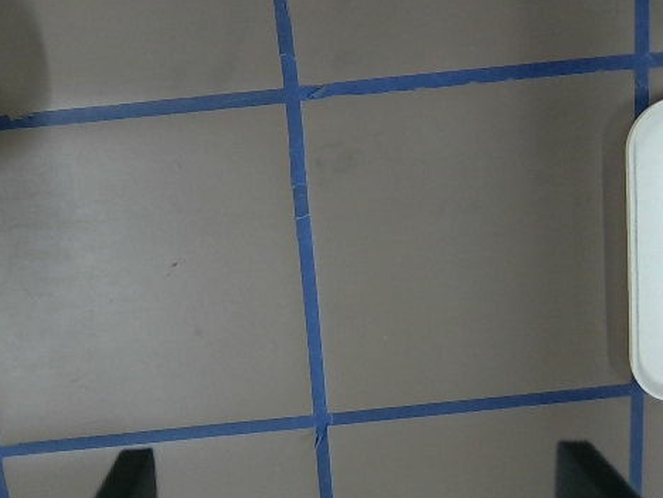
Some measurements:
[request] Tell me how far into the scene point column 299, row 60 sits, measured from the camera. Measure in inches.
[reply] ~17.1 in
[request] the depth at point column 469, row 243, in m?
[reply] ~0.473 m
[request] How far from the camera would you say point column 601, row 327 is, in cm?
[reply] ~49.5 cm
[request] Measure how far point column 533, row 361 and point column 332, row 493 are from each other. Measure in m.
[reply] ~0.183 m
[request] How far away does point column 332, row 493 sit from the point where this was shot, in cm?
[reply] ~51.5 cm
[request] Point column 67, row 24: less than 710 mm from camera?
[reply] Yes
